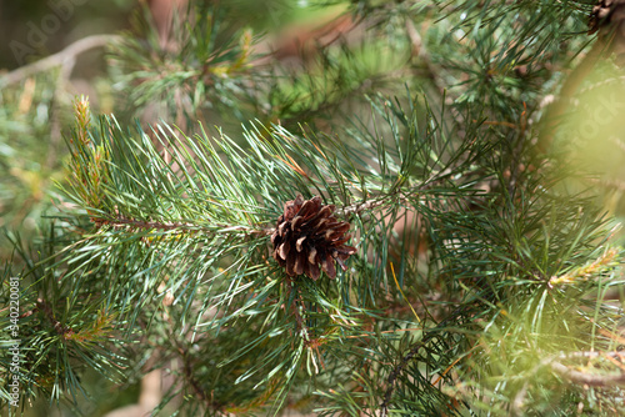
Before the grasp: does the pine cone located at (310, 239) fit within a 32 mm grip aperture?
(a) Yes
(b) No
b
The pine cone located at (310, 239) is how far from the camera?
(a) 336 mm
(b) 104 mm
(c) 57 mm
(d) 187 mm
a
